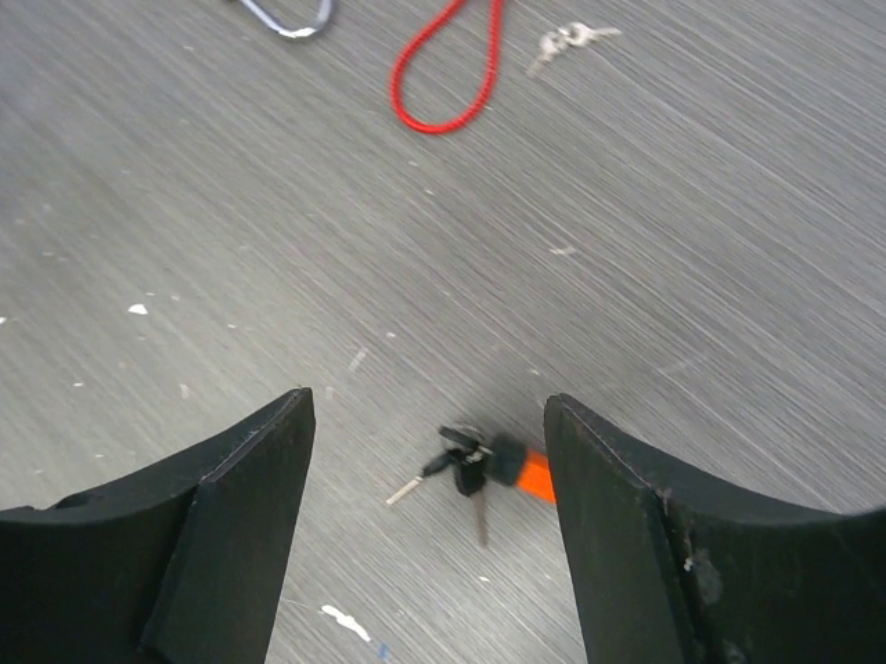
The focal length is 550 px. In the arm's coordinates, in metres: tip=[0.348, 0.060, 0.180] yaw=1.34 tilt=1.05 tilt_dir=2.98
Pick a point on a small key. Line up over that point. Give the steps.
Small key: at (551, 44)
Spot straight below the gripper: (465, 419)
Offset right in the picture ≈ 0.056 m
Offset up in the picture ≈ 0.228 m
Picture right, in the arm's axes = (cos(yaw), sin(yaw)) = (cos(1.34), sin(1.34)) = (0.229, 0.973)
Picture up, in the arm's axes = (-sin(yaw), cos(yaw)) = (-0.973, 0.229)
Move = offset right × picture right + offset up × picture up = 0.056 × (0.229, 0.973) + 0.228 × (-0.973, 0.229) = (-0.209, 0.107) m
Goal = tip + move = (0.348, 0.060) + (-0.209, 0.107) = (0.139, 0.167) m
Length of the move = √((-0.209)² + 0.107²) = 0.235 m
Lined up already (within 0.02 m)? 0.235 ≥ 0.02, so no
